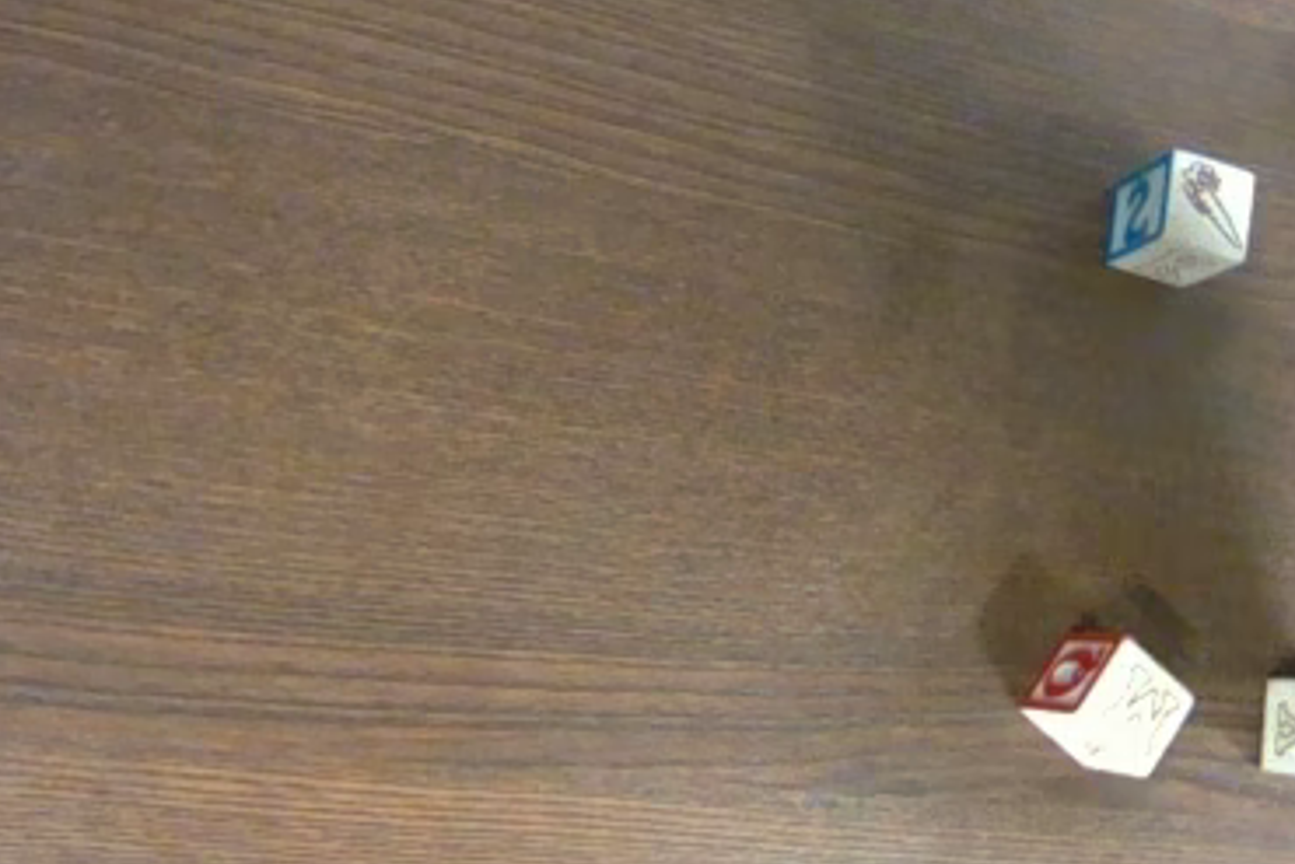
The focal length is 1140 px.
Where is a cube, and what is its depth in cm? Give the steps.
Position in the image: (1177, 243)
Edge pixels: (1115, 207), (1246, 229)
Apparent size = sqrt((1246 - 1115)**2 + (229 - 207)**2) = 133 px
True size ~ 4.0 cm
Depth = focal length * true size / apparent size = 1140 * 4.0 / 133 = 34.3 cm
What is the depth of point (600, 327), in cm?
32.8
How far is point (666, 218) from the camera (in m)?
0.336
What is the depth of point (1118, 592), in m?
0.365
